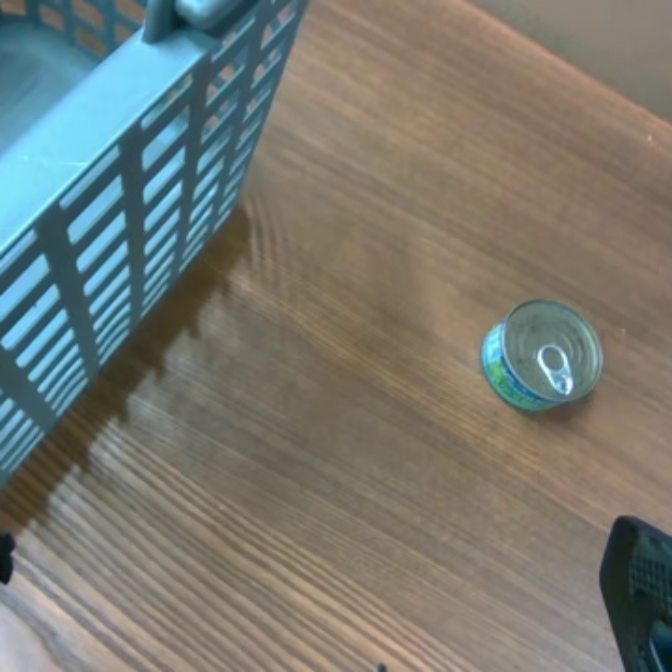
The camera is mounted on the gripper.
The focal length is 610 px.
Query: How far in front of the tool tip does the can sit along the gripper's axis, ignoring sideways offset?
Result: 11.8 in
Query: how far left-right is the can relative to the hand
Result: right 6.6 in
